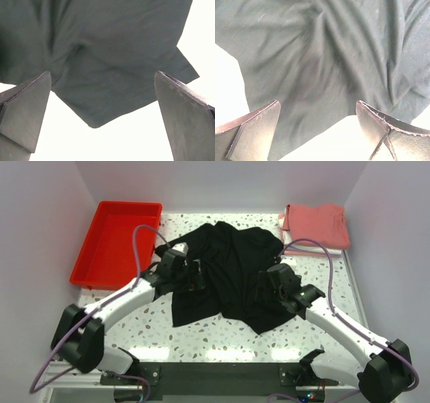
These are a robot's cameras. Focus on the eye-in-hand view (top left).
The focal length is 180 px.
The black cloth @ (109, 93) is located 12 centimeters from the end effector's fingertips.
